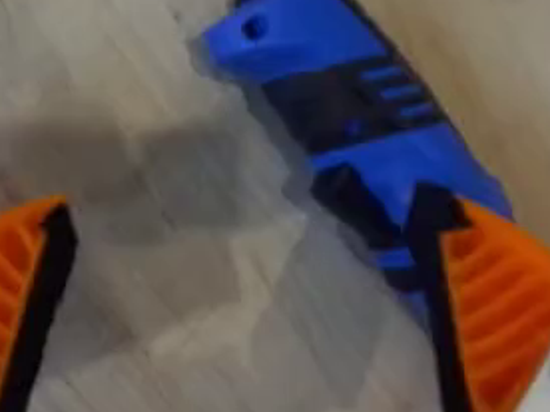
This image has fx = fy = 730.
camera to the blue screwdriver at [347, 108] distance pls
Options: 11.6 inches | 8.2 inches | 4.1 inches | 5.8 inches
8.2 inches

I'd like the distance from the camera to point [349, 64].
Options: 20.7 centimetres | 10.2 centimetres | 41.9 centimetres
20.7 centimetres

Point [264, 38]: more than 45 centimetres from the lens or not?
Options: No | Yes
No

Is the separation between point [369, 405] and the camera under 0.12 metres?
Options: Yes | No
No

